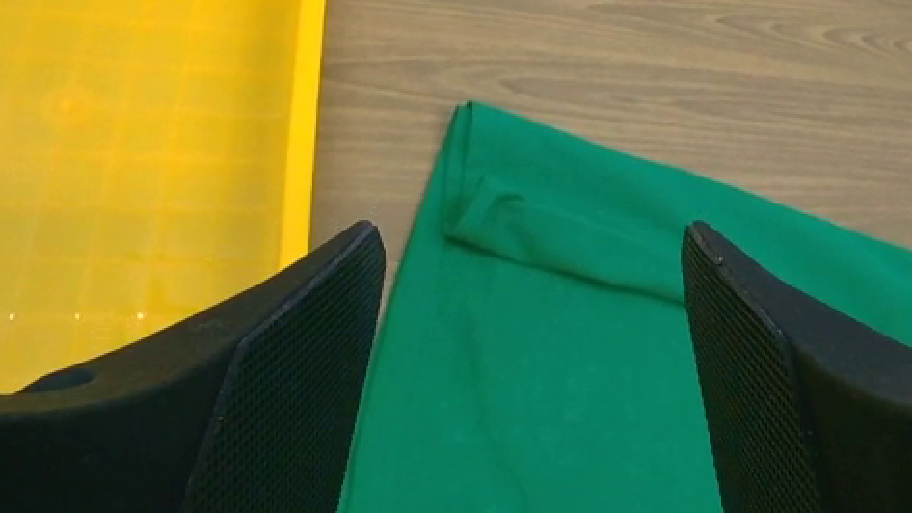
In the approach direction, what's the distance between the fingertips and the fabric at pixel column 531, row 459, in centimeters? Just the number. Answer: 3.1
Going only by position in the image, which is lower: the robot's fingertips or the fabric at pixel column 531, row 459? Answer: the fabric at pixel column 531, row 459
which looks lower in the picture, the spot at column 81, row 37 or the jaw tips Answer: the jaw tips
